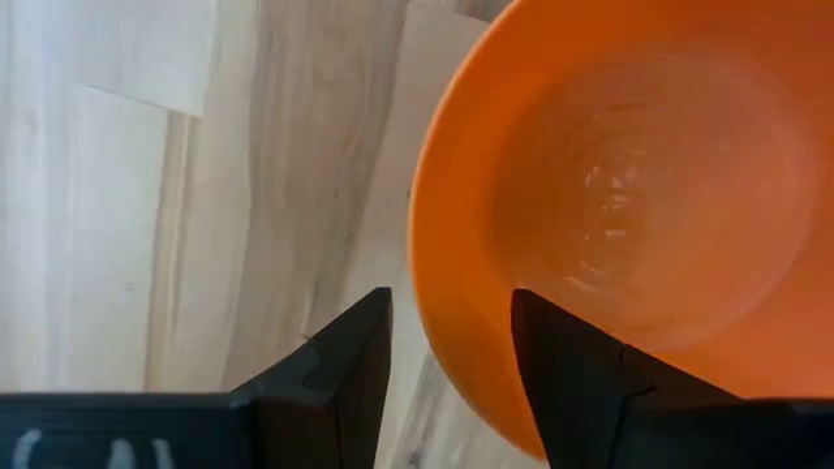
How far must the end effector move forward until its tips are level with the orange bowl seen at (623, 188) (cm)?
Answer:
2.4cm
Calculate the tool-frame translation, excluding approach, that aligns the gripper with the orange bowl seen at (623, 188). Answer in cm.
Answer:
4.9cm right / 2.7cm up
